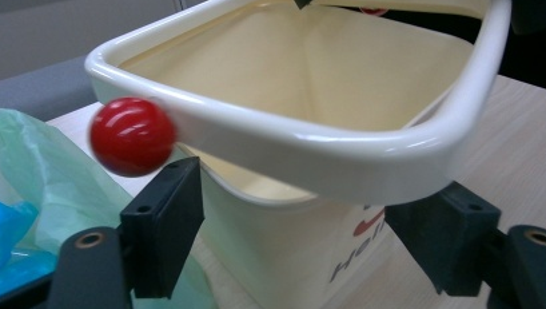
How far away does the small glossy red ball near (132, 135) sit from the point where this was shot?
Options: 20 mm | 90 mm | 42 mm
90 mm
Let me know the depth of the point at (378, 151).
Options: 174 mm | 67 mm | 281 mm | 108 mm
67 mm
Need depth of the point at (375, 109) from the camera.
Options: 228 mm | 148 mm
228 mm
The point at (309, 232) to the small glossy red ball near (132, 135), how far?
Options: 272 mm | 30 mm | 63 mm | 131 mm
63 mm
